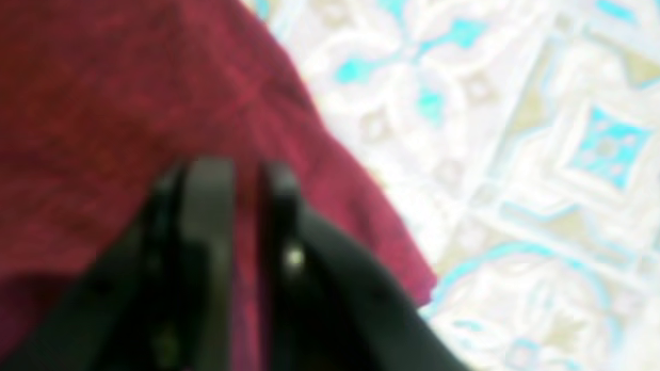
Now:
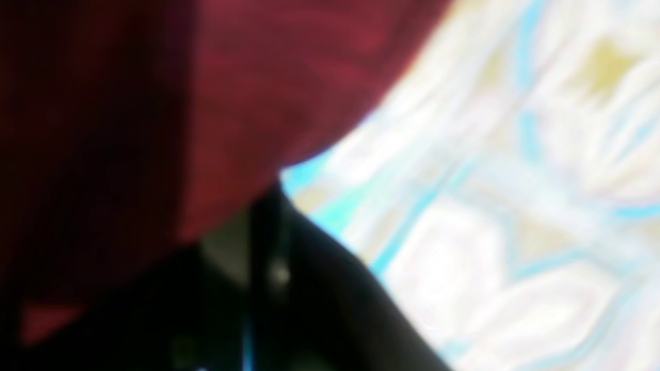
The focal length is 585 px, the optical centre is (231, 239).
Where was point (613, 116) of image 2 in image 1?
out of view
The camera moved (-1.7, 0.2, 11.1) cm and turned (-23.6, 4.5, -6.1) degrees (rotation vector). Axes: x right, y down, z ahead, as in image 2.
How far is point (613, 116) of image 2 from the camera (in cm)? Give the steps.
In image 1: out of view, so can't triangulate
Estimated depth ≈ 12.1 cm
